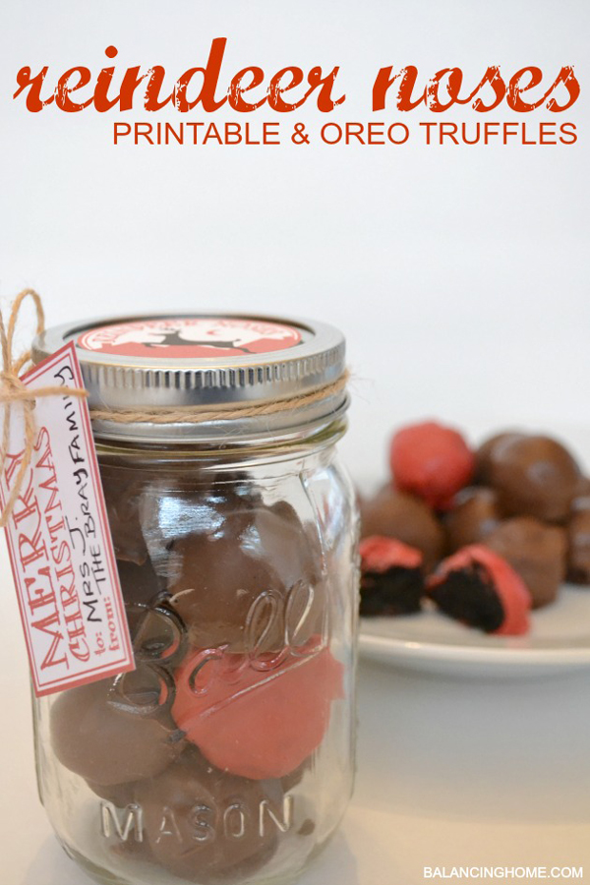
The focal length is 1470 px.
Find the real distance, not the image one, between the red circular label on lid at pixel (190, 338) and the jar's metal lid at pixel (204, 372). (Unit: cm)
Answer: 3.7 centimetres or so.
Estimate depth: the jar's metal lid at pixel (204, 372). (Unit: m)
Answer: Its depth is about 0.326 metres.
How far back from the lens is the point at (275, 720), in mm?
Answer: Close to 344 millimetres.
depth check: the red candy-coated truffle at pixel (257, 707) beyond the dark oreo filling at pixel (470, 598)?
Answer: No
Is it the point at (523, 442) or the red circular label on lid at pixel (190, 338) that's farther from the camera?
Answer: It would be the point at (523, 442).
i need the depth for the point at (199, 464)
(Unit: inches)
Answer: 13.2 inches from the camera.
